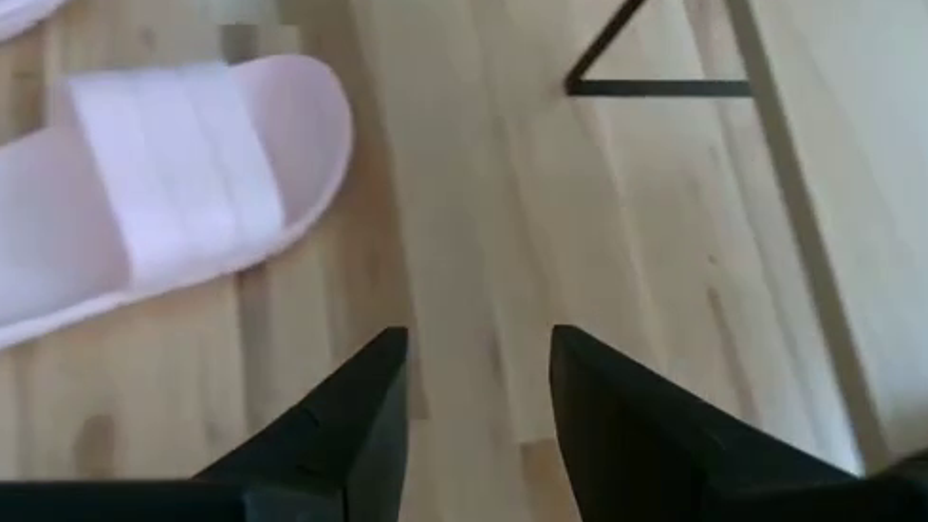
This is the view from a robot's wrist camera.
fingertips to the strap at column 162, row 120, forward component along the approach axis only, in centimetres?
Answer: 16.8 centimetres.
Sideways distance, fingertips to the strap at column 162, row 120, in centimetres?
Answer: 12.5 centimetres to the left.
